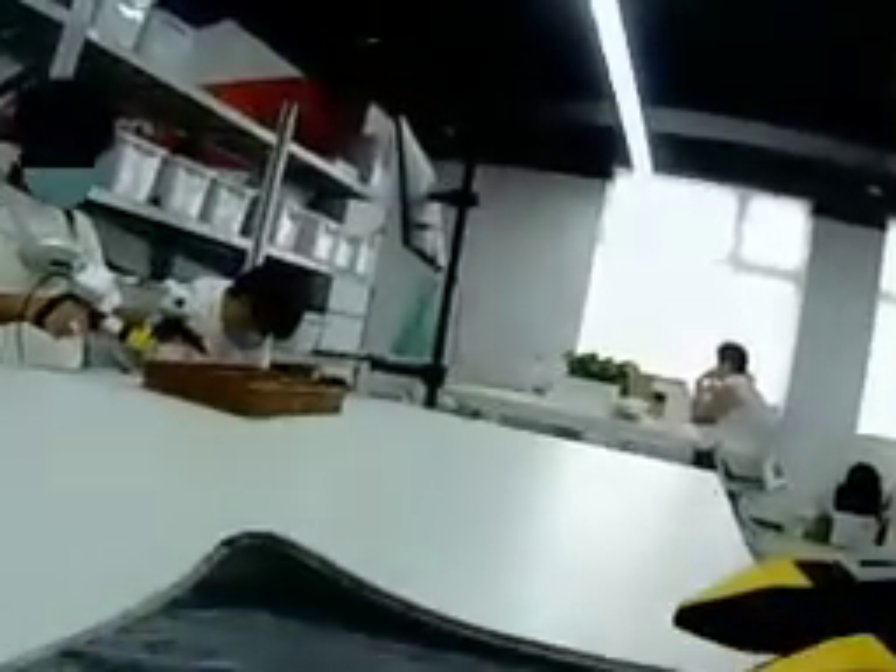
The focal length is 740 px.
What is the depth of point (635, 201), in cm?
538.7
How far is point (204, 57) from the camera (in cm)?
361.3
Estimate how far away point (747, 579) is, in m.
0.214
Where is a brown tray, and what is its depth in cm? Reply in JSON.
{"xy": [253, 393], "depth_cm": 114.8}
